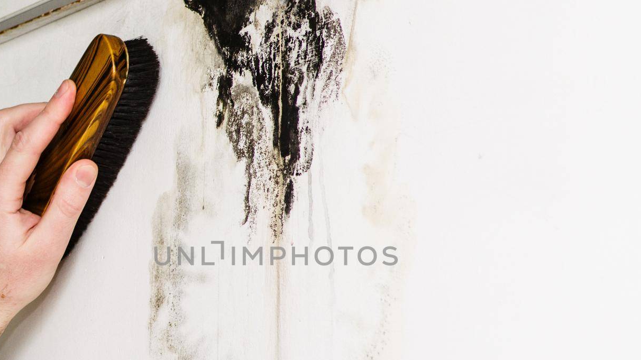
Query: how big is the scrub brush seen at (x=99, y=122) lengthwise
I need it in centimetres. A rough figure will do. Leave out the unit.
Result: 17
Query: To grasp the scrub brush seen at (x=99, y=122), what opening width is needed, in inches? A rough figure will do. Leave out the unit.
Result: 2
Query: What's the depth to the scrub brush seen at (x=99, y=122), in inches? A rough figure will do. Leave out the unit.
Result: 33
